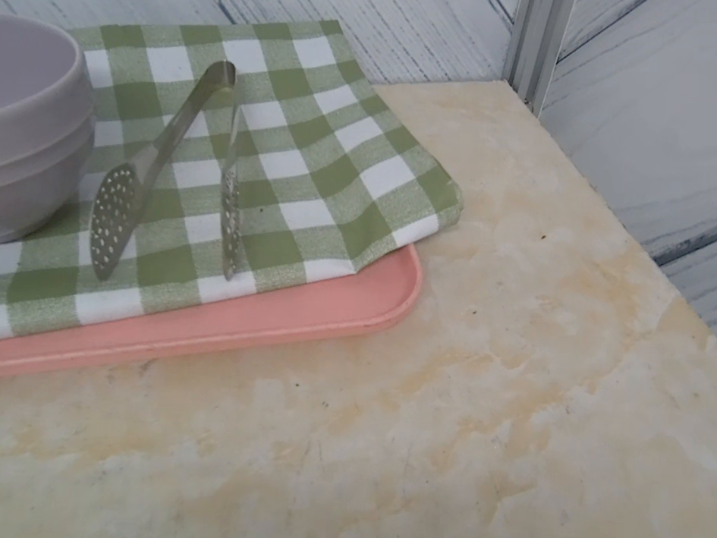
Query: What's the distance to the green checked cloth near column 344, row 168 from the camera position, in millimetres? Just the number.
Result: 284
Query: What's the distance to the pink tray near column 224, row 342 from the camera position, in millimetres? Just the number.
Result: 207
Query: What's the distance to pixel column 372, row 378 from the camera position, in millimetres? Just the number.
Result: 212
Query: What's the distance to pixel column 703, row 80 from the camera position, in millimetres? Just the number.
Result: 325
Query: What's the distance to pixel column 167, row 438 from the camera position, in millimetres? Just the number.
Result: 189
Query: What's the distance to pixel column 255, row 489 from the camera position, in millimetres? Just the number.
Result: 177
